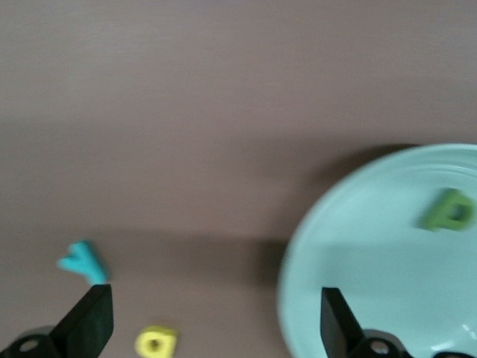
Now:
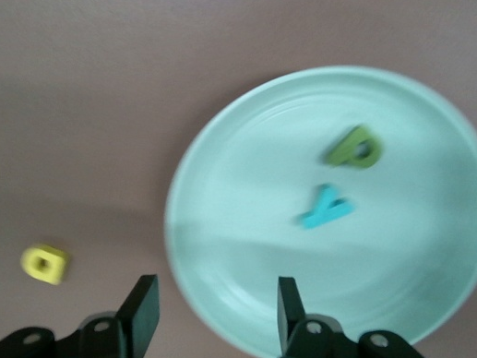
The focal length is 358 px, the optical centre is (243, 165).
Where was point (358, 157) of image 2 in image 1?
[454, 219]
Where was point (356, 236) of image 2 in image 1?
[457, 292]
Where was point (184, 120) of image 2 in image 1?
[284, 200]
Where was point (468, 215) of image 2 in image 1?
out of view
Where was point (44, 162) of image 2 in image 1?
[153, 250]
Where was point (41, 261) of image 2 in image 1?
[153, 342]
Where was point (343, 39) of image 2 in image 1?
[431, 111]
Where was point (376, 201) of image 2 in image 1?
[475, 258]
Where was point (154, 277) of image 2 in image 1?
on the gripper
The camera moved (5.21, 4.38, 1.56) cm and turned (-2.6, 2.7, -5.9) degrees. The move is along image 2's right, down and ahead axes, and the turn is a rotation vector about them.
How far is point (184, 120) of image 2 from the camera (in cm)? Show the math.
Match in image 1: (284, 200)
Lens distortion: small
Without the rotation = (284, 200) rotated by (2.6, -2.7, 5.9) degrees = (264, 187)
Shift in x = 264 - 184 = 80 px
Pixels from centre = 264 - 243 = 21 px
Depth = (focal length · move right - pixels from centre · move ahead) / shift = (358 · 5.21 - 21 · 1.56) / 80 = (1865.18 - 32.76) / 80 = 1832.42 / 80 = 22.9 cm
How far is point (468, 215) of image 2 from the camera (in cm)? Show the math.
Match in image 1: out of view, so can't triangulate
Depth by eye ≈ 22.3 cm
